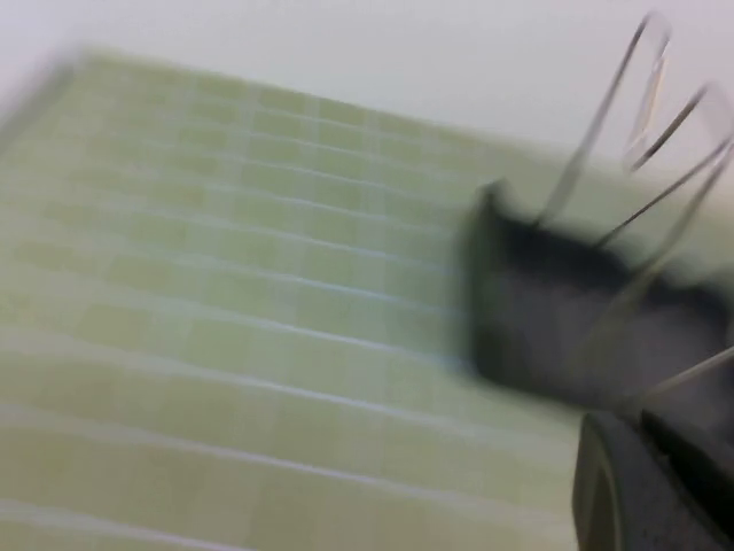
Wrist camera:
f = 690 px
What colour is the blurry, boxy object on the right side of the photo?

It is black or dark grey.

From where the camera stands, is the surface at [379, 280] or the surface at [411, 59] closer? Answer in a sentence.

From the camera's viewpoint, the closer of the surface at [379, 280] and the surface at [411, 59] is the surface at [379, 280].

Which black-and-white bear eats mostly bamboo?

The giant panda

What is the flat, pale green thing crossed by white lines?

It is a flat surface with a checked pattern, perhaps a tablecloth.

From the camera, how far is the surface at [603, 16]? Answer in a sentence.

Relative to the camera, the surface at [603, 16] sits at a depth of 532 mm.

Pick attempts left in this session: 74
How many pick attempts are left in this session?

74 attempts

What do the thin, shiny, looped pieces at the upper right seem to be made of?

Metal

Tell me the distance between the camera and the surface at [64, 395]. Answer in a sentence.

The distance from the camera to the surface at [64, 395] comes out to 288 mm.

